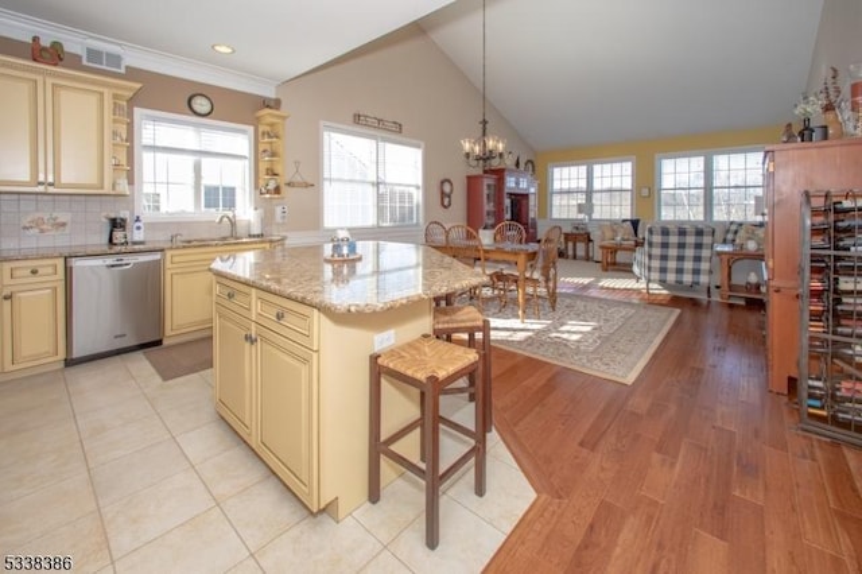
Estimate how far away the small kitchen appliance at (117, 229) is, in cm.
371.7
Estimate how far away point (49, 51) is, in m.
3.314
